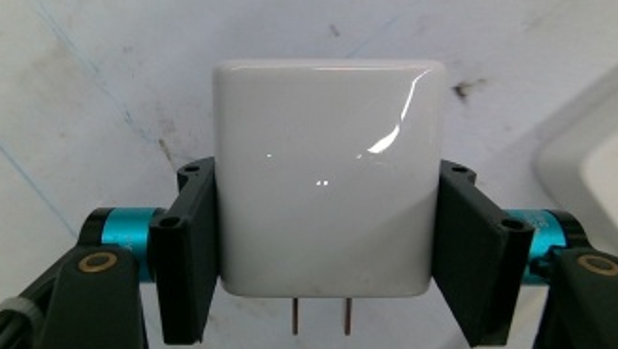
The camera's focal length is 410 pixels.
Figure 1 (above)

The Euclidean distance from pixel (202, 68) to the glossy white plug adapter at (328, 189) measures 10 centimeters.
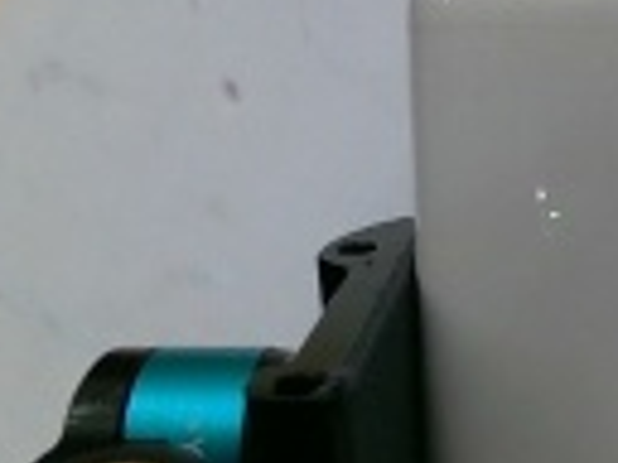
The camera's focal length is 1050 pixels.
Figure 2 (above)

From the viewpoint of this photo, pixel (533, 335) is 9 centimeters away.
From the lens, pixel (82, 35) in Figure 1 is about 17 centimeters away.
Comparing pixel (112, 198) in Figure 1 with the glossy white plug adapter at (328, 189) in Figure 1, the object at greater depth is pixel (112, 198) in Figure 1.
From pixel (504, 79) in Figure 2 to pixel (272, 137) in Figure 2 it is 25 centimeters.
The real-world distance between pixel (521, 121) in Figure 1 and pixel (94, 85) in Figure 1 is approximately 18 centimeters.
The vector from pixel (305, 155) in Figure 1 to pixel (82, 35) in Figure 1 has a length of 13 centimeters.
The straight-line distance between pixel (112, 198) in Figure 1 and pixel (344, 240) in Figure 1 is 12 centimeters.
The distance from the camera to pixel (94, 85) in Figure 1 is 17 centimeters.
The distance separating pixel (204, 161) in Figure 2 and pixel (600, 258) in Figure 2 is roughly 26 centimeters.
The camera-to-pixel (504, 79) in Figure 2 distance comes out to 9 centimeters.
